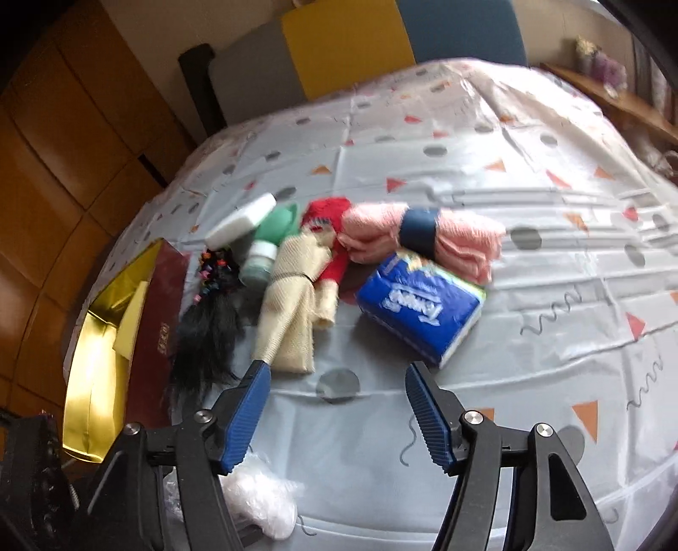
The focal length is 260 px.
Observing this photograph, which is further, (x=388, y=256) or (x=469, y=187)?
(x=469, y=187)

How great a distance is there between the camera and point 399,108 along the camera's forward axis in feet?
1.23

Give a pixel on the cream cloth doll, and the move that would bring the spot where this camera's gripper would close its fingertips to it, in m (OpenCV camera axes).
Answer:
(295, 297), offset (-0.029, -0.035, 0.044)

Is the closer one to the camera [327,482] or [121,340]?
[327,482]

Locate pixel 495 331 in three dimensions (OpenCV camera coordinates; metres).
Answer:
(0.107, 0.024, 0.152)

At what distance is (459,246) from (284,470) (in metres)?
0.19

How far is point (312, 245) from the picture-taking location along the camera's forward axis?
191 millimetres

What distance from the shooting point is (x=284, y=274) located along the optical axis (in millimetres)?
187

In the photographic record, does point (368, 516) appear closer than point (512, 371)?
Yes

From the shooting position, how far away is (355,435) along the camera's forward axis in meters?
0.15

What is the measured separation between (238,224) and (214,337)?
0.339 feet

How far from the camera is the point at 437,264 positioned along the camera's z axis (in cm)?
17.1

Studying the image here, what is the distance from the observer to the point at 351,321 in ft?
0.63

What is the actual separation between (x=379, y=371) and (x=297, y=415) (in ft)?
0.21

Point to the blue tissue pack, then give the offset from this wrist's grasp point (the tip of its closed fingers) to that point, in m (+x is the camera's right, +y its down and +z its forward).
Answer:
(420, 307), offset (0.049, -0.029, 0.023)

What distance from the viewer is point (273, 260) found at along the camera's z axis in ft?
0.70

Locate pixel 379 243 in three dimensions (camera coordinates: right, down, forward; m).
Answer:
(0.031, -0.038, 0.188)

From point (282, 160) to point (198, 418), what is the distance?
41.8 centimetres

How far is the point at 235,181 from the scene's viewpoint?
15.82 inches
